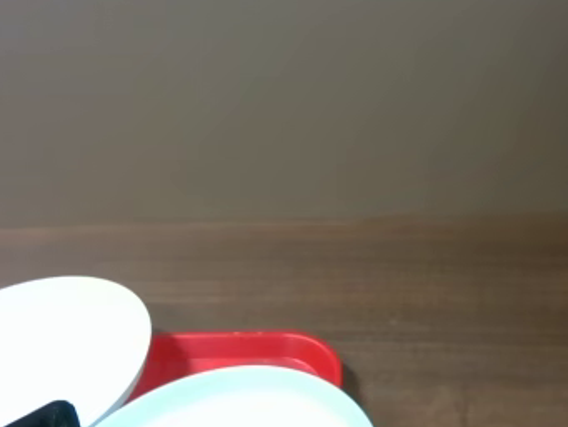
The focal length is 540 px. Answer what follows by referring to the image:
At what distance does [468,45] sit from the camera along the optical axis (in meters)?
0.522

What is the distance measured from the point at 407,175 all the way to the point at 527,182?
0.435 feet

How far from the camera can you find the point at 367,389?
36.2cm

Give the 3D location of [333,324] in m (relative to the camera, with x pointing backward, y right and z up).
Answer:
(-0.435, 0.042, -0.090)

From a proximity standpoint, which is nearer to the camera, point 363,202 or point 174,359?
point 174,359

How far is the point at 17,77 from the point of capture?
0.607 m

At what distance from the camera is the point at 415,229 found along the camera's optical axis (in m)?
0.579

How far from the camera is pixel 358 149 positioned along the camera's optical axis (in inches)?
23.07

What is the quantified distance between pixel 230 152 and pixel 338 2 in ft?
0.642

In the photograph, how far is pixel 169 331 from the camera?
1.479ft

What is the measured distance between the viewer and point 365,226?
23.44 inches

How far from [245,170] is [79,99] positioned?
19.2 centimetres

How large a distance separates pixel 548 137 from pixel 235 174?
1.126 feet

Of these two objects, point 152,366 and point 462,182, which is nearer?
point 152,366

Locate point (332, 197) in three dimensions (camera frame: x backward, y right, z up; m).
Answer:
(-0.615, 0.057, 0.018)

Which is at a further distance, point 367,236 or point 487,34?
point 367,236

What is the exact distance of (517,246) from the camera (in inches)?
20.54

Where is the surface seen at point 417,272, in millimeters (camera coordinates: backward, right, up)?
(-494, 125, -55)

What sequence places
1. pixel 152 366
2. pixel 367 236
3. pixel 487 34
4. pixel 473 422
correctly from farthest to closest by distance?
pixel 367 236
pixel 487 34
pixel 152 366
pixel 473 422

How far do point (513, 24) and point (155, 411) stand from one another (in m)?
0.460

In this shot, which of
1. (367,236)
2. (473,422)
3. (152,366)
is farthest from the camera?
(367,236)

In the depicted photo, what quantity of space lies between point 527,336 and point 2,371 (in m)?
0.389

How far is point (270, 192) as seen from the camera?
24.54 inches
